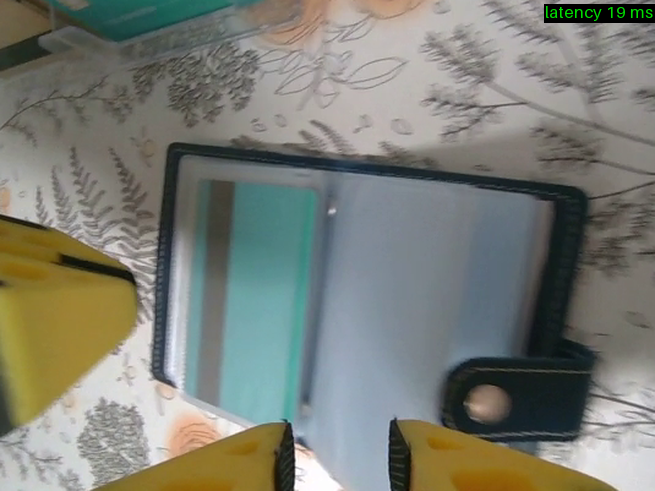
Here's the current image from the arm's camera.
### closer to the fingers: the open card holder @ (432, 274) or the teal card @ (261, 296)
open card holder

